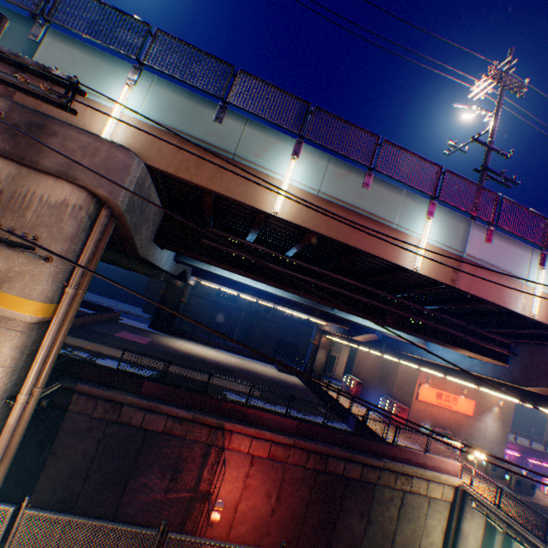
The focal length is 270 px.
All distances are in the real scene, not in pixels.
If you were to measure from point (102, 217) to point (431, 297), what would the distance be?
1283 centimetres

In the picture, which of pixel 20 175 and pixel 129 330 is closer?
pixel 20 175

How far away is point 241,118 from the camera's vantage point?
8250 millimetres

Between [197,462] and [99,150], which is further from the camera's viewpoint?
[197,462]

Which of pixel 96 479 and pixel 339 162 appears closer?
pixel 339 162

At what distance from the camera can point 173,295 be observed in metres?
35.7

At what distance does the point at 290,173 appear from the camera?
27.6 ft

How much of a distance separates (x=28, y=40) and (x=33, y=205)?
15.7 ft

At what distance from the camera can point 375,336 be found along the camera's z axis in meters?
26.5

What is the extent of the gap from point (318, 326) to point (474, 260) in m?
29.6

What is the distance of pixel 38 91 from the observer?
190 inches

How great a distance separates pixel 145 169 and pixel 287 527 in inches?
772

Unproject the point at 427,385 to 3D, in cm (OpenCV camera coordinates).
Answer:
(1523, 1107, 2716)

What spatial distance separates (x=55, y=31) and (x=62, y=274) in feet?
21.8

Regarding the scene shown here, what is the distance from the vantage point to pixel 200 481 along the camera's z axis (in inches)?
585

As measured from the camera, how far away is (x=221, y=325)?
47562mm

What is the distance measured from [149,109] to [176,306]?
31.1m

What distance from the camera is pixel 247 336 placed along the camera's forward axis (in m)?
50.9

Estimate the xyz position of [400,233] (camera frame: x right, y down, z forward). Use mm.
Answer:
(4199, -1352, 9109)

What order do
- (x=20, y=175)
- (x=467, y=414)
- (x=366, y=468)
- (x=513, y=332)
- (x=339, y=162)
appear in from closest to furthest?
(x=20, y=175) < (x=339, y=162) < (x=513, y=332) < (x=366, y=468) < (x=467, y=414)

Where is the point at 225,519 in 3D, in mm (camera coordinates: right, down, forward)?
(-2644, 13409, 14977)

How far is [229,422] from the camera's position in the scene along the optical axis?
15.2 meters

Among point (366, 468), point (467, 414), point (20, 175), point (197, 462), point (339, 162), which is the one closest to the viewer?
point (20, 175)
